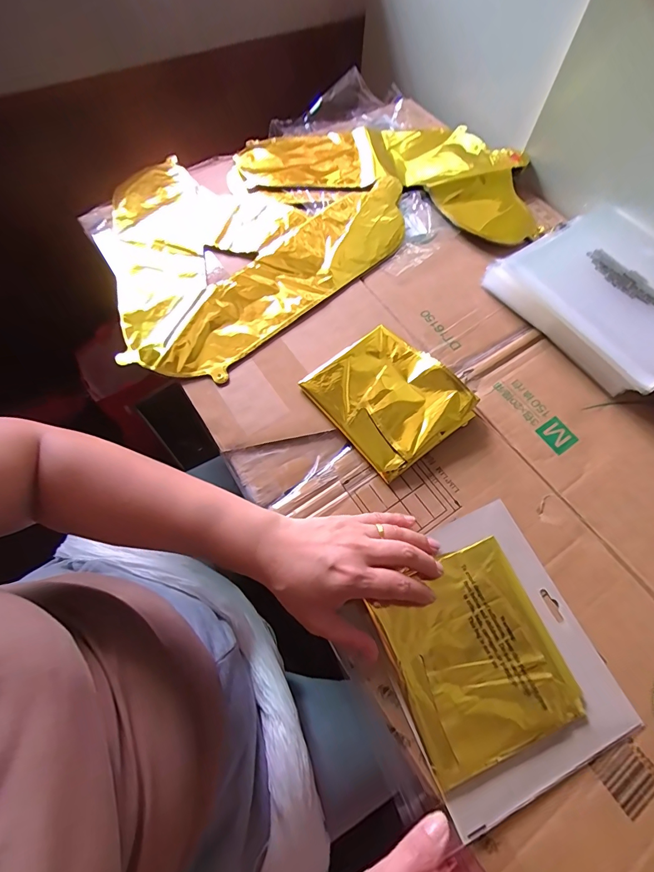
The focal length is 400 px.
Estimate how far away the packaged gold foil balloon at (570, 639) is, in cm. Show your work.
Endpoints: (429, 532), (580, 767)
Physical size ≈ 22.9 cm
Size in the image = √((580 − 429)² + (767 − 532)²) = 279 px
Depth = focal length × physical size / size in the image = 400 × 22.9 / 279 = 32.8 cm
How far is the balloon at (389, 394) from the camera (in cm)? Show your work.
Endpoints: (345, 349), (435, 446)
Physical size ≈ 13.6 cm
Size in the image = √((435 − 345)² + (446 − 349)²) = 132 px
Depth = focal length × physical size / size in the image = 400 × 13.6 / 132 = 41.2 cm
